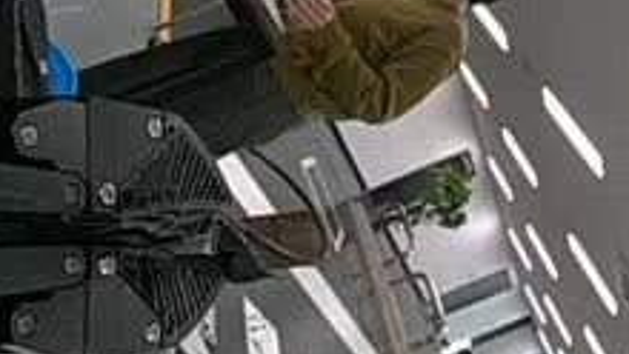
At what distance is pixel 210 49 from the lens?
1.55 m

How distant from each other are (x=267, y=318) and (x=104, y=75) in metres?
2.30

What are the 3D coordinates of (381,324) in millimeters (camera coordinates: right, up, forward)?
(840, -1836, 7610)

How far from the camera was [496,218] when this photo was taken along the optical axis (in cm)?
861.4

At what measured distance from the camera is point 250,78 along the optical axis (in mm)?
1526

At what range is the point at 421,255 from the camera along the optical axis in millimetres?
8723

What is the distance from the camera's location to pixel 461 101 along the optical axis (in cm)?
913.6

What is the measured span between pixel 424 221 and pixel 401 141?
1285 mm

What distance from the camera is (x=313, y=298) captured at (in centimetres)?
486.1

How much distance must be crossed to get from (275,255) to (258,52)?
70.7 centimetres

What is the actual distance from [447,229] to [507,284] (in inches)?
47.23

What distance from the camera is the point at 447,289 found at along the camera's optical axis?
28.456 ft

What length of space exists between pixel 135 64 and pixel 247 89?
27.4 centimetres

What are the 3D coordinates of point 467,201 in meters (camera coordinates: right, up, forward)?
(2.185, -0.343, 8.657)

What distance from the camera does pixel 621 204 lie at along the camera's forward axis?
16.956 feet

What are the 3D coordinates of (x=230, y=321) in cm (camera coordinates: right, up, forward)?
(-40.0, -70.8, 309.8)

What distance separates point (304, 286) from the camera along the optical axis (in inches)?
188.28
